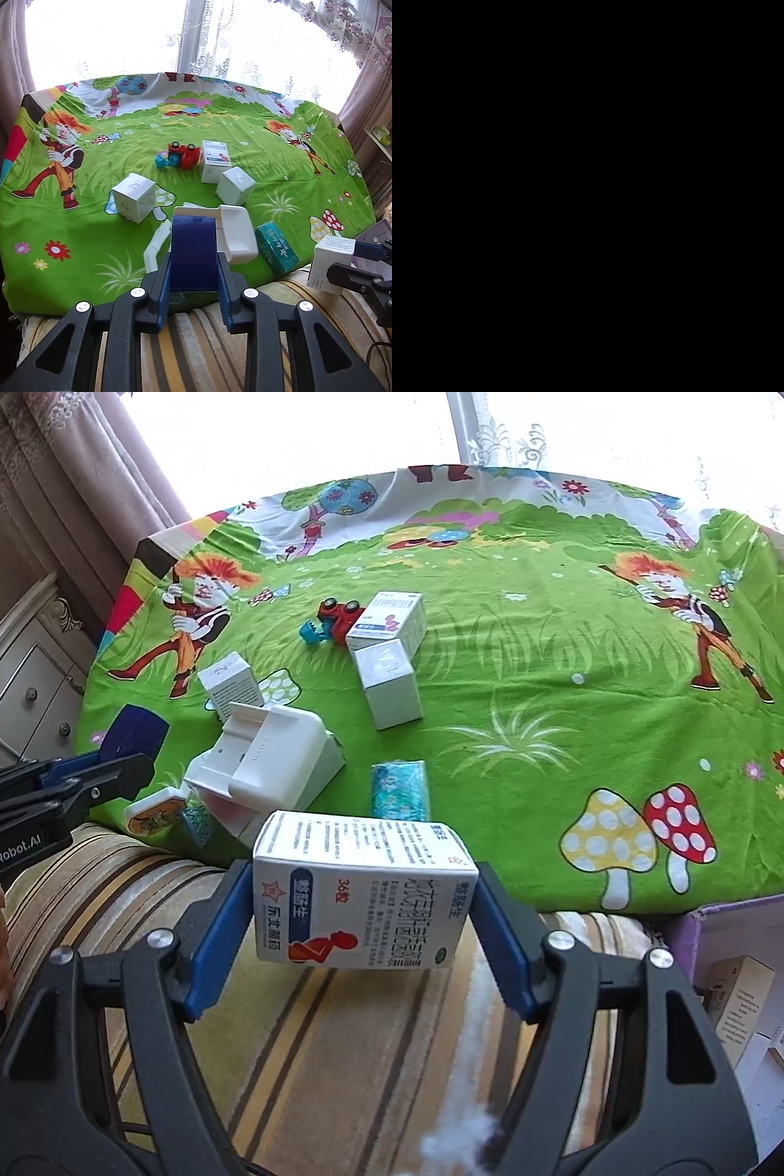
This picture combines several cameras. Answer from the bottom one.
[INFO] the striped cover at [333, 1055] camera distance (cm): 10.3
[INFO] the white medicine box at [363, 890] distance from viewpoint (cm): 10.3
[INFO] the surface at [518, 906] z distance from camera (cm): 9.4
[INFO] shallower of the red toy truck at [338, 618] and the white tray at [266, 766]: white tray
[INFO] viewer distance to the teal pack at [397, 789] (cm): 20.6
